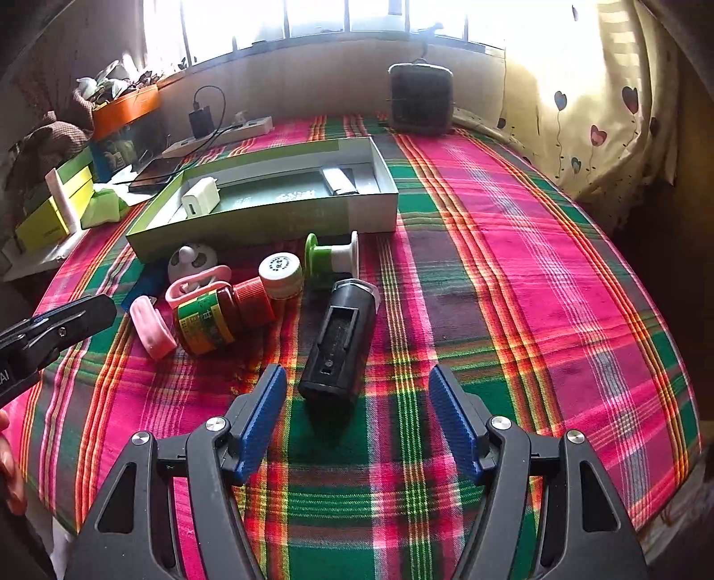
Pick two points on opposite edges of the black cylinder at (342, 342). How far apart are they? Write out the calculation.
Real size ≈ 2.5 cm
Edges: (318, 334), (368, 351)
Apparent size = √((368 - 318)² + (351 - 334)²) = 53 px
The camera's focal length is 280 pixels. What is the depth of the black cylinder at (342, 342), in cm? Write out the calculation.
Depth = focal length · real size / apparent size = 280 · 2.5 / 53 = 13.2 cm
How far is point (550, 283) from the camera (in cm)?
17.1
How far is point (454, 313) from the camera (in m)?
0.157
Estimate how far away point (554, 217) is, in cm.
23.3
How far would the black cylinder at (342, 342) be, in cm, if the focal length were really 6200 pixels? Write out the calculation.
Depth = focal length · real size / apparent size = 6200 · 2.5 / 53 = 292.5 cm
